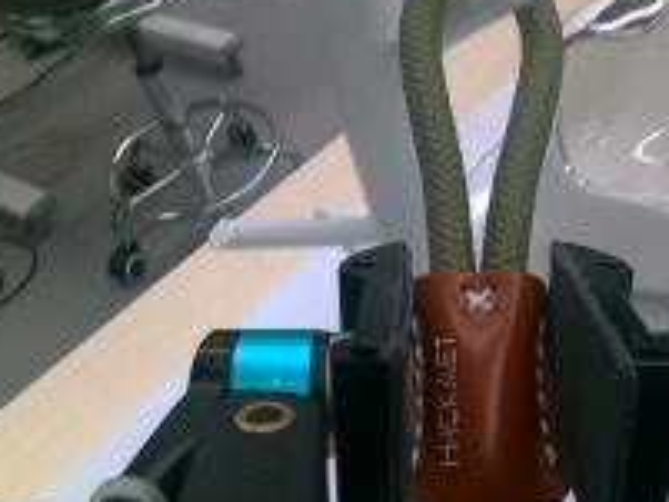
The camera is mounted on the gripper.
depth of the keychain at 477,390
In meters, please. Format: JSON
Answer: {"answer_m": 0.096}
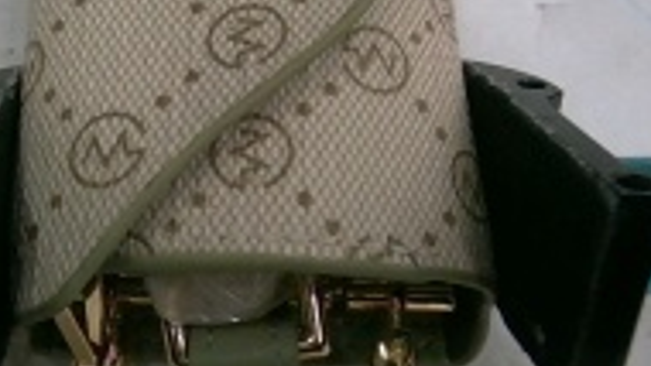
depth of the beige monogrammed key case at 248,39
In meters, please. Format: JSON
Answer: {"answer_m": 0.075}
